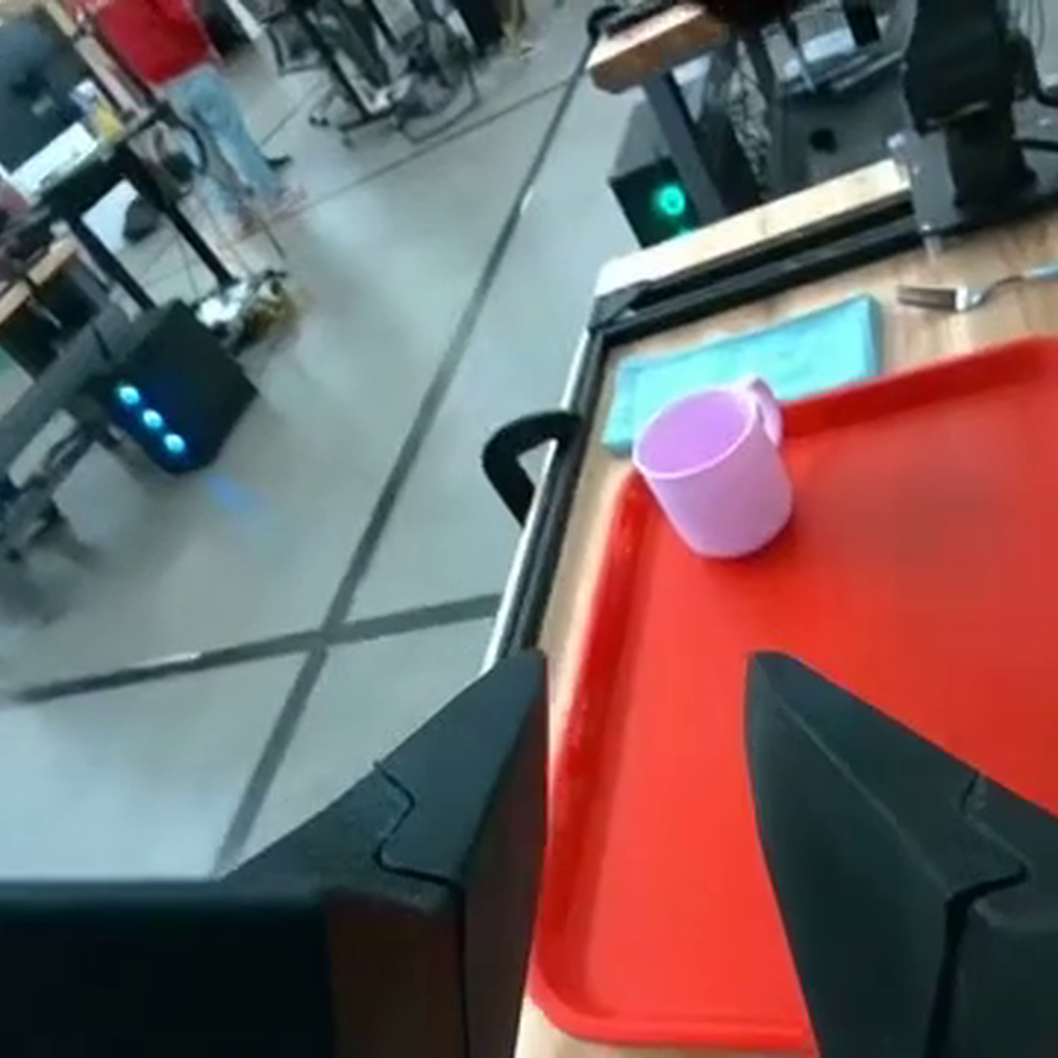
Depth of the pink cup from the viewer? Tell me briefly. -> That's 59.3 centimetres.
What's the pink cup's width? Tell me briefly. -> About 8.8 centimetres, judging by the image.
